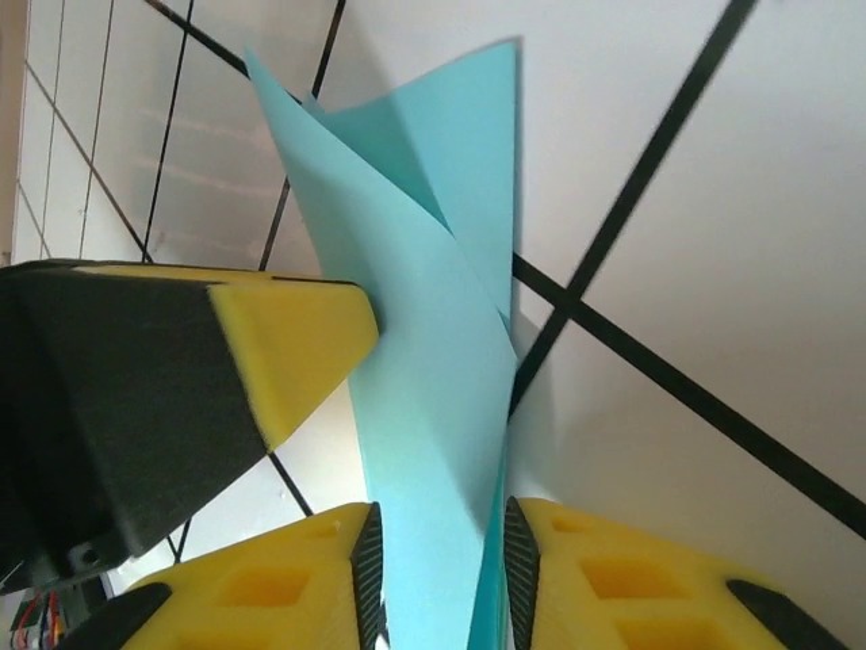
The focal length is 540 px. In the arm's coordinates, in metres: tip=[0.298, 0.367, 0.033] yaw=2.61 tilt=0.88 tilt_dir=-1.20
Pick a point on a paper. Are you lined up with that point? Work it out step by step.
Paper: at (422, 237)
Going straight down, the gripper lands at: (515, 501)
Offset right in the image ≈ -0.022 m
Offset up in the image ≈ 0.057 m
Image right, in the arm's axes = (cos(yaw), sin(yaw)) = (cos(2.61), sin(2.61)) = (-0.862, 0.507)
Image up, in the arm's axes = (-sin(yaw), cos(yaw)) = (-0.507, -0.862)
Move = offset right * image right + offset up * image up = -0.022 * (-0.862, 0.507) + 0.057 * (-0.507, -0.862) = (-0.010, -0.060) m
Target = tip + move = (0.298, 0.367) + (-0.010, -0.060) = (0.288, 0.307) m
Distance to move = sqrt((-0.010)^2 + (-0.060)^2) = 0.061 m
Lined up (within 0.02 m)? 0.061 >= 0.02, so no
